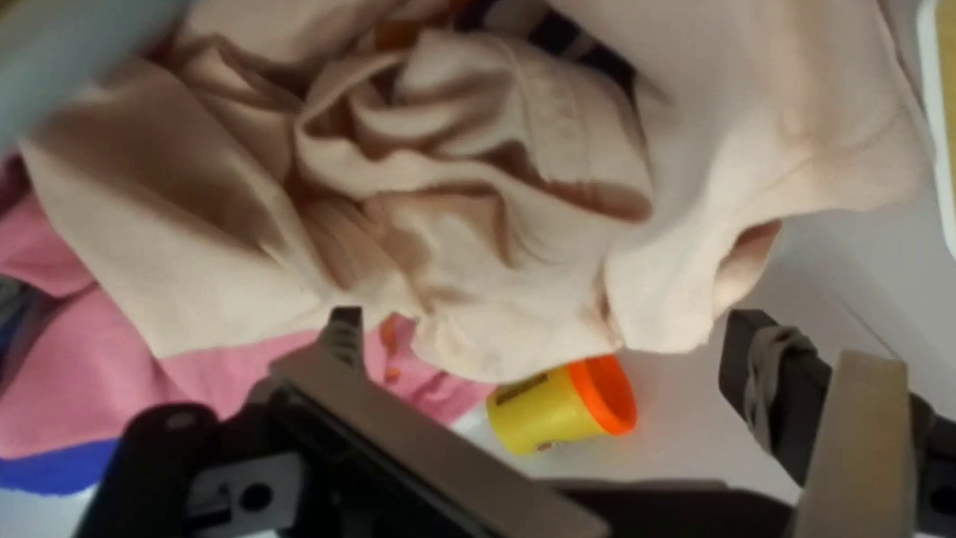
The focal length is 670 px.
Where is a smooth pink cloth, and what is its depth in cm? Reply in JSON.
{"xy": [54, 397], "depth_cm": 21.6}
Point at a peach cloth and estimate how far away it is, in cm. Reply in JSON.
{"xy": [458, 194], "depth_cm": 19.6}
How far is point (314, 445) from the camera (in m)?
0.101
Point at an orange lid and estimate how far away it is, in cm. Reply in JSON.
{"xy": [597, 375], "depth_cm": 30.4}
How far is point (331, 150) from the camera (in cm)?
19.3
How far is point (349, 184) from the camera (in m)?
0.198
